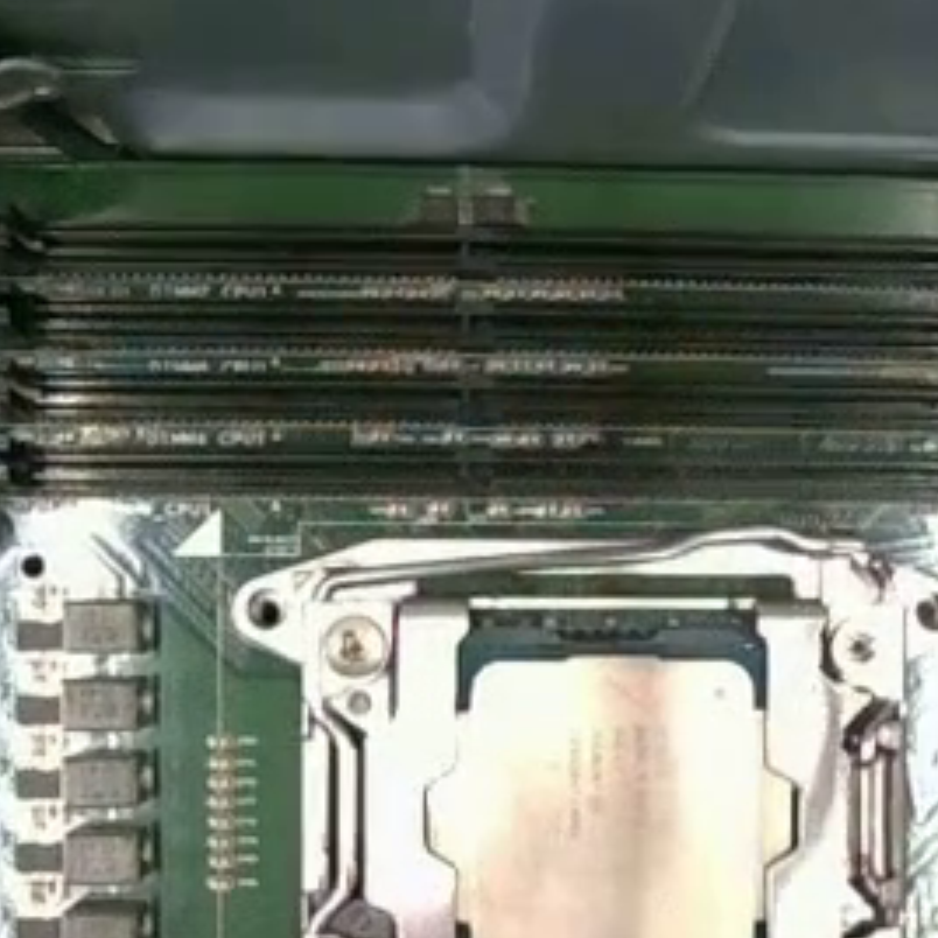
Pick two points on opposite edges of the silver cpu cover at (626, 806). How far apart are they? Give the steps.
Real size ≈ 8.3 cm
Endpoints: (302, 806), (904, 806)
Size in the image = 904 - 302 = 602 px
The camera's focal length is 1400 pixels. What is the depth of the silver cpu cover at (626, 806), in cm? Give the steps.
Depth = focal length · real size / size in the image = 1400 · 8.3 / 602 = 19.3 cm
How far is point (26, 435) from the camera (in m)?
0.187
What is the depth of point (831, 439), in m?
0.196
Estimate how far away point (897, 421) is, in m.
0.196
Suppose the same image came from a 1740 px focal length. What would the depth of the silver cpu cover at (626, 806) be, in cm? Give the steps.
Depth = focal length · real size / size in the image = 1740 · 8.3 / 602 = 24.0 cm
